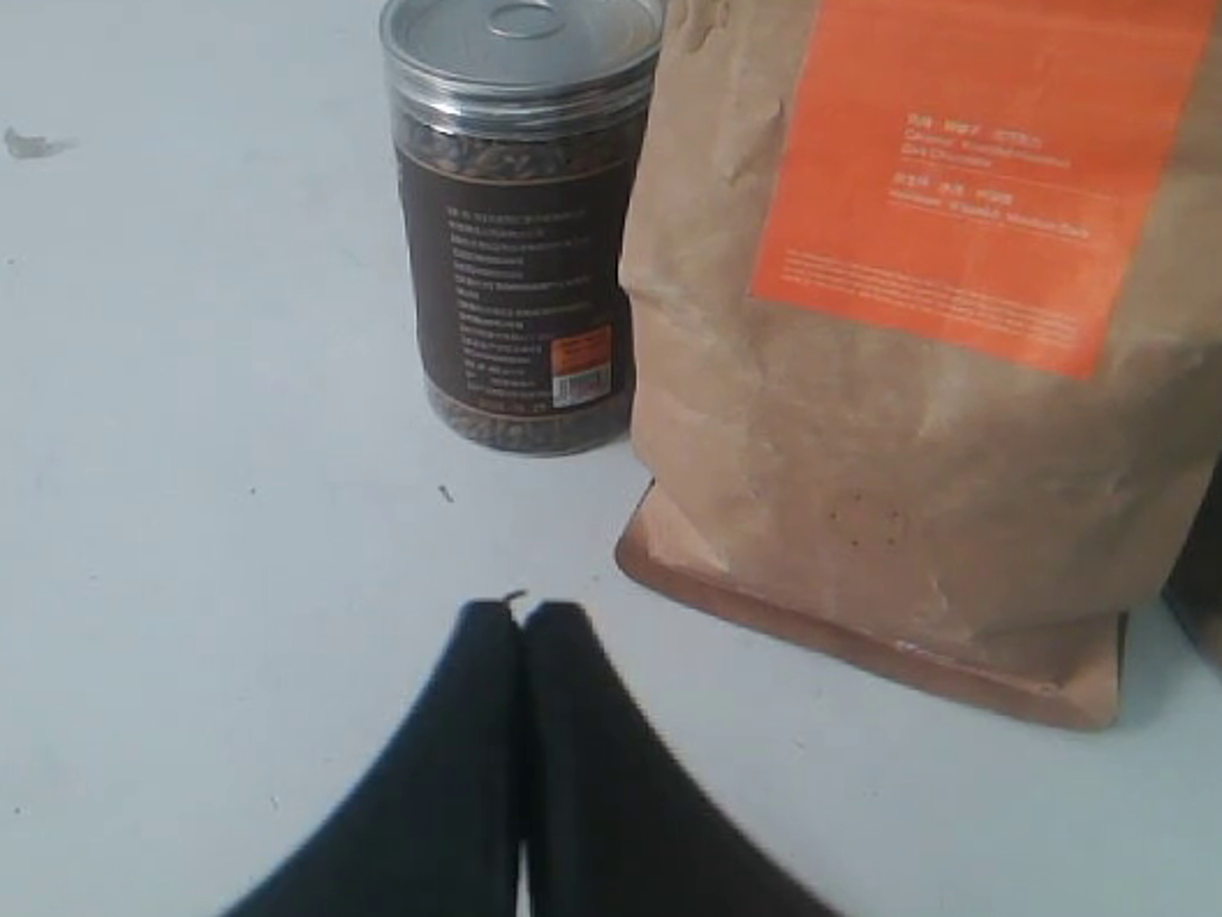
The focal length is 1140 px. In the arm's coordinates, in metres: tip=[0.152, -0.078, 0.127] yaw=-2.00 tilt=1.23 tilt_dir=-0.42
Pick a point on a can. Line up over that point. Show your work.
Can: at (519, 54)
Spot straight below the gripper: below the image
Offset right in the image: about 0.000 m
Offset up in the image: about 0.188 m
Image right, in the arm's axes = (cos(yaw), sin(yaw)) = (cos(-2.00), sin(-2.00)) = (-0.416, -0.909)
Image up, in the arm's axes = (-sin(yaw), cos(yaw)) = (0.909, -0.416)
Move = offset right * image right + offset up * image up = 0.000 * (-0.416, -0.909) + 0.188 * (0.909, -0.416) = (0.171, -0.078) m
Target = tip + move = (0.152, -0.078) + (0.171, -0.078) = (0.323, -0.156) m
Distance to move = sqrt(0.171^2 + (-0.078)^2) = 0.188 m
Lined up before moving (within 0.02 m)? 0.188 >= 0.02, so no
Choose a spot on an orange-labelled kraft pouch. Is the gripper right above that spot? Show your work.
Orange-labelled kraft pouch: at (940, 239)
Spot straight below the gripper: below the image
Offset right in the image: about 0.079 m
Offset up in the image: about 0.110 m
Image right, in the arm's axes = (cos(yaw), sin(yaw)) = (cos(-2.00), sin(-2.00)) = (-0.416, -0.909)
Image up, in the arm's axes = (-sin(yaw), cos(yaw)) = (0.909, -0.416)
Move = offset right * image right + offset up * image up = 0.079 * (-0.416, -0.909) + 0.110 * (0.909, -0.416) = (0.067, -0.118) m
Target = tip + move = (0.152, -0.078) + (0.067, -0.118) = (0.219, -0.196) m
Distance to move = sqrt(0.067^2 + (-0.118)^2) = 0.136 m
Lined up (within 0.02 m)? 0.136 >= 0.02, so no
